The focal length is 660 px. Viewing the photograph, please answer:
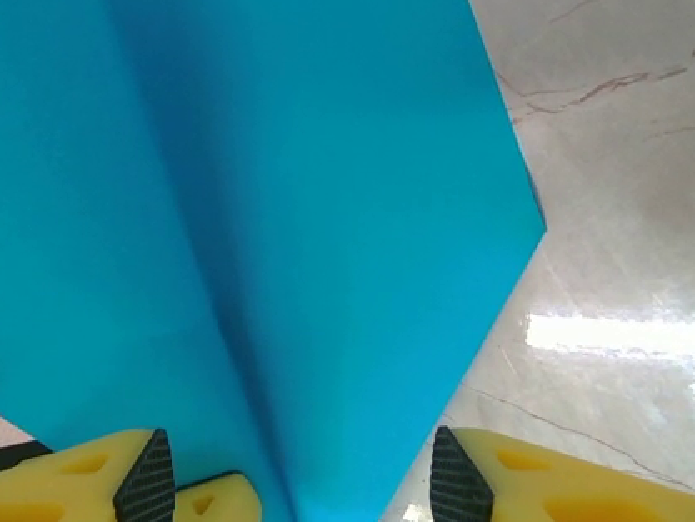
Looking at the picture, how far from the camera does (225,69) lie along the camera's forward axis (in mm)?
153

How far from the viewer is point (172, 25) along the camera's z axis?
15.8cm

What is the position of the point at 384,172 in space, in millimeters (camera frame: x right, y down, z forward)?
(8, -19, 138)

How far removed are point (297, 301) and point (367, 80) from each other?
0.058 m

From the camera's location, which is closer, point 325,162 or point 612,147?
point 612,147

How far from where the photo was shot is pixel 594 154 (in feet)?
0.375

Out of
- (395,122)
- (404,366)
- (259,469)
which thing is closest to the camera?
(395,122)

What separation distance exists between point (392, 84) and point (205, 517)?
107mm

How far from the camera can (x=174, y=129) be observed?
167mm

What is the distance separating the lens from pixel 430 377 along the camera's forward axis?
155 mm

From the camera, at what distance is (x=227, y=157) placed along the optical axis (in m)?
0.160

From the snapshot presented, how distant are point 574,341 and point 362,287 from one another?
0.151ft

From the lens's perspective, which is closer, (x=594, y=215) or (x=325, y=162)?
(x=594, y=215)

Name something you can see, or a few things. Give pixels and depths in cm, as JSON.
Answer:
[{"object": "teal paper", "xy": [215, 177], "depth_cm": 16.4}]

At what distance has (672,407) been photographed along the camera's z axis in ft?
0.408

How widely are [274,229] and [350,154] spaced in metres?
0.030

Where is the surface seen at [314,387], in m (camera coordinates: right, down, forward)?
(-0.009, 0.032, 0.170)

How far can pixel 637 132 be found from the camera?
0.356 feet
